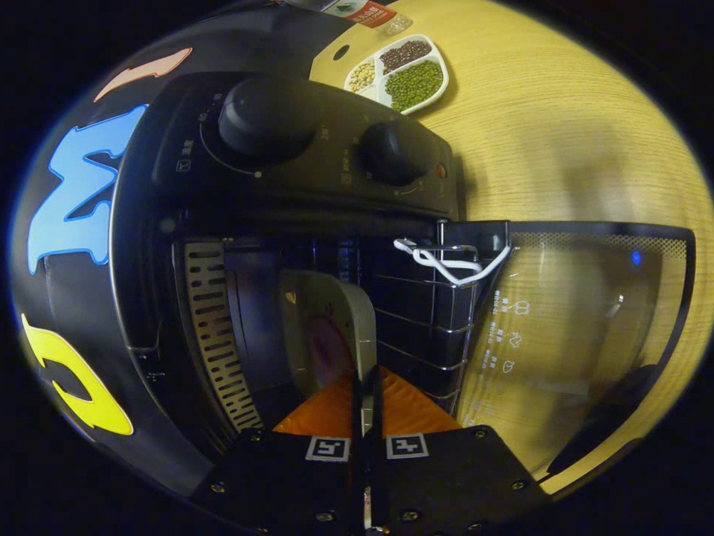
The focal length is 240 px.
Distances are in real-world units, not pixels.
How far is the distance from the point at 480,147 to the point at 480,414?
28.0 cm

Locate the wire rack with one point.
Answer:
(420, 313)

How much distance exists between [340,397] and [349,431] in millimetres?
33

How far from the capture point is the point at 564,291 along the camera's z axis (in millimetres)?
111

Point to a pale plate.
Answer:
(331, 313)

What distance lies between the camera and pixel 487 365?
17.1cm

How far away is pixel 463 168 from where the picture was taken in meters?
0.160

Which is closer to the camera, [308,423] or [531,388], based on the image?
[308,423]

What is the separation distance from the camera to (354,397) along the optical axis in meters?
0.104

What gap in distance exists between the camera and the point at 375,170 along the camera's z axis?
99 millimetres

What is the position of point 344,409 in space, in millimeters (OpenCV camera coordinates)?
(-6, 74, 92)

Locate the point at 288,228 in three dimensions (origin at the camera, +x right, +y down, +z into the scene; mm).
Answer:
(-26, -17, 87)

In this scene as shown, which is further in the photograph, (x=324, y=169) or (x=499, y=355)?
(x=499, y=355)

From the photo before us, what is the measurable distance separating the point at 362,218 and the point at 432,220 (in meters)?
0.052

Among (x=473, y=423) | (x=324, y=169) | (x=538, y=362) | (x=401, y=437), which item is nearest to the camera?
(x=401, y=437)

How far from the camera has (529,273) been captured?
0.431 ft

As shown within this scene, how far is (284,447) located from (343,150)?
0.423 ft

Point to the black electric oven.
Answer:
(301, 149)

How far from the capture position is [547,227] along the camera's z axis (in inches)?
4.58

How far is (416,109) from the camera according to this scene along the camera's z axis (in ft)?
0.551
